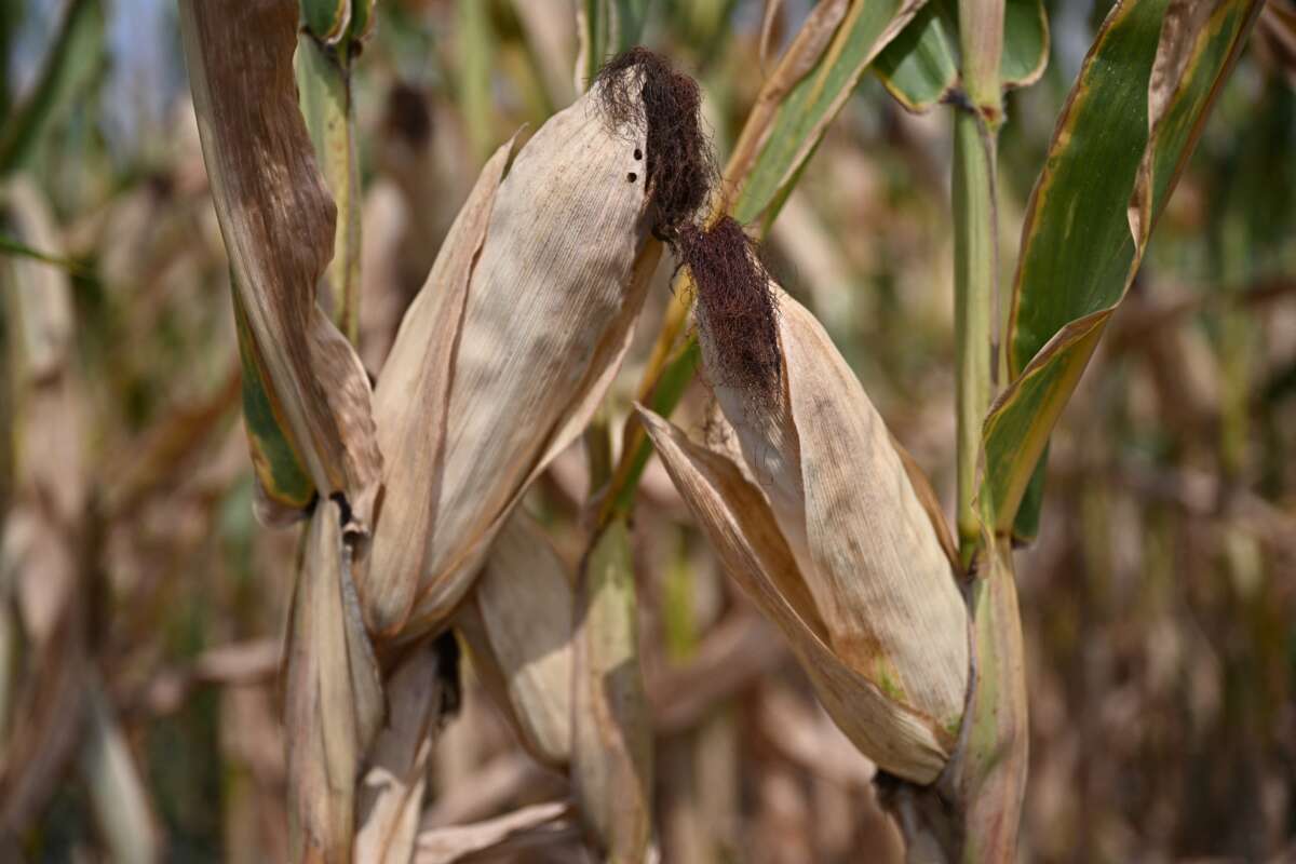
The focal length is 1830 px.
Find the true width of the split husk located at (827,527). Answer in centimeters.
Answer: My estimate is 7 cm.
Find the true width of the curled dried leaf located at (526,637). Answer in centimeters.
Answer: My estimate is 4 cm.
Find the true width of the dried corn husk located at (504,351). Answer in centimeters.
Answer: My estimate is 7 cm.
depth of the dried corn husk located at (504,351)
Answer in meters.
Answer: It's roughly 0.66 m from the lens.
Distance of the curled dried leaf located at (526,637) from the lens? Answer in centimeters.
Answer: 72 cm.
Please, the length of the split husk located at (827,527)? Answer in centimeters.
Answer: I make the split husk located at (827,527) about 20 cm.
